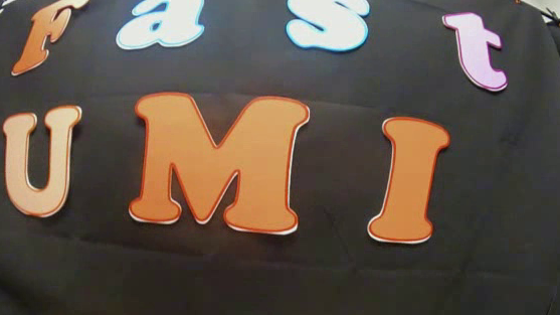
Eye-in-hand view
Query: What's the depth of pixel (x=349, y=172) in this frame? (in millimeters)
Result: 606 mm
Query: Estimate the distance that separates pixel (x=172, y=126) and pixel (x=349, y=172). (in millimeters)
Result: 348 mm
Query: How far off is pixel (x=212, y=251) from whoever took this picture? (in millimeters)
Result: 600 mm
